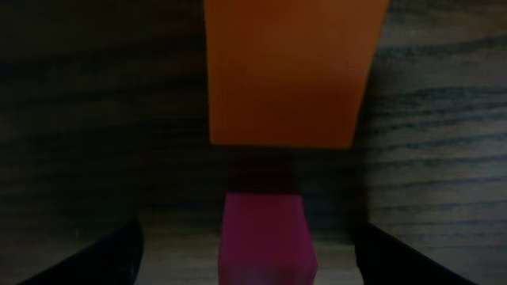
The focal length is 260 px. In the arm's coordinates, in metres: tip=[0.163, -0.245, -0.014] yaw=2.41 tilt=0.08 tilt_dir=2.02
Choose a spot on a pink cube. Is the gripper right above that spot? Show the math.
Pink cube: pixel (265, 237)
Going straight down, the gripper lands at: (248, 236)
Offset right in the picture ≈ 0.004 m
Offset up in the picture ≈ 0.022 m
Picture right, in the arm's axes = (cos(yaw), sin(yaw)) = (cos(2.41), sin(2.41)) = (-0.744, 0.668)
Picture up, in the arm's axes = (-sin(yaw), cos(yaw)) = (-0.668, -0.744)
Move = offset right * picture right + offset up * picture up = 0.004 * (-0.744, 0.668) + 0.022 * (-0.668, -0.744) = (-0.018, -0.014) m
Target = tip + move = (0.163, -0.245) + (-0.018, -0.014) = (0.145, -0.259) m
Length of the move = sqrt((-0.018)^2 + (-0.014)^2) = 0.023 m
Lined up (within 0.02 m)? 0.023 >= 0.02, so no
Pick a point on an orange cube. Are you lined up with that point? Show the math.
Orange cube: pixel (286, 71)
Going straight down, the gripper lands at: (248, 236)
Offset right in the picture ≈ 0.006 m
Offset up in the picture ≈ 0.068 m
Picture right, in the arm's axes = (cos(yaw), sin(yaw)) = (cos(2.41), sin(2.41)) = (-0.744, 0.668)
Picture up, in the arm's axes = (-sin(yaw), cos(yaw)) = (-0.668, -0.744)
Move = offset right * picture right + offset up * picture up = 0.006 * (-0.744, 0.668) + 0.068 * (-0.668, -0.744) = (-0.050, -0.047) m
Target = tip + move = (0.163, -0.245) + (-0.050, -0.047) = (0.113, -0.292) m
Length of the move = sqrt((-0.050)^2 + (-0.047)^2) = 0.069 m
Lined up (within 0.02 m)? 0.069 >= 0.02, so no
